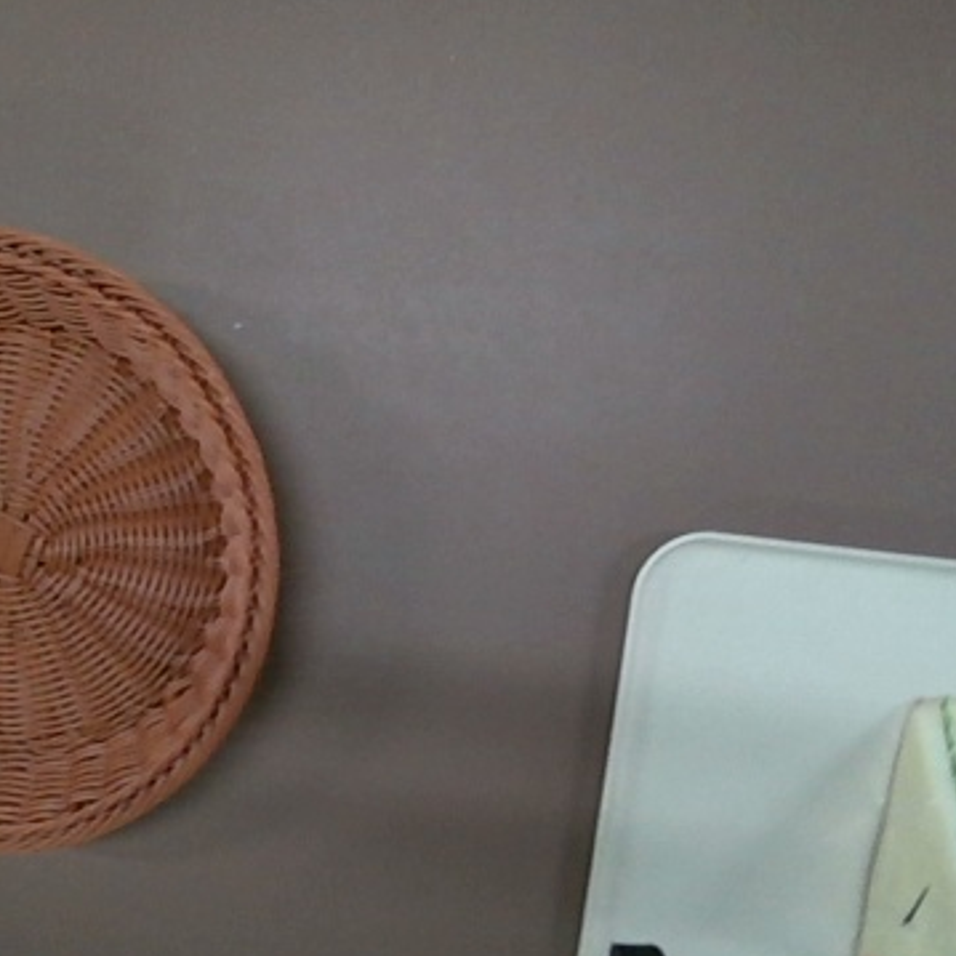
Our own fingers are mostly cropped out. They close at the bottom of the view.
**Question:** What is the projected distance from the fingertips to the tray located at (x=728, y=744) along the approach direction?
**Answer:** Approx. 34.4 cm.

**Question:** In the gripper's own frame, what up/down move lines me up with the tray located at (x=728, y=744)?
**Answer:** Down 6.6 cm.

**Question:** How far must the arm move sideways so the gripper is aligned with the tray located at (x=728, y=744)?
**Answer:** Right 18.4 cm.

